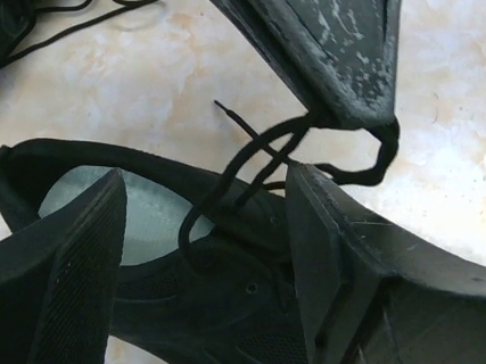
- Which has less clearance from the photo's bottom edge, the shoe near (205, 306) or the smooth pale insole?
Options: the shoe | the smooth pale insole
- the shoe
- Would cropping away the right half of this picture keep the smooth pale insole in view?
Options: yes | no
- yes
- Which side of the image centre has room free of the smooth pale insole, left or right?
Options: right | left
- right
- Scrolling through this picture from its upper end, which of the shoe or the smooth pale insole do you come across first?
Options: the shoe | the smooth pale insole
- the smooth pale insole
